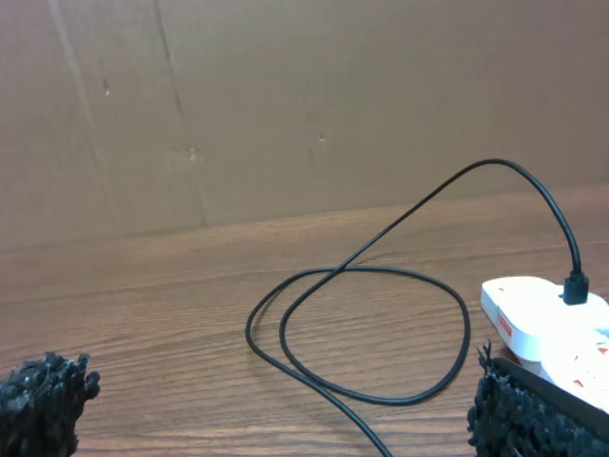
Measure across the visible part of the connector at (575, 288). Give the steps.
Real size ≈ 2.2 cm
Edge pixels: (575, 272), (575, 304)
Size in pixels = 304 - 272 = 32 px
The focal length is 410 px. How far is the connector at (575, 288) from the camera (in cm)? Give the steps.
Distance = focal length × real size / size in pixels = 410 × 2.2 / 32 = 28.2 cm
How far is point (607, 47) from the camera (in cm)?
52.6
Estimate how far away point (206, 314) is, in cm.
44.1
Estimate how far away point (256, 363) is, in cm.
36.3
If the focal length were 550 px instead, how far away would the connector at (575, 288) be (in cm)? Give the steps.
Distance = focal length × real size / size in pixels = 550 × 2.2 / 32 = 37.8 cm
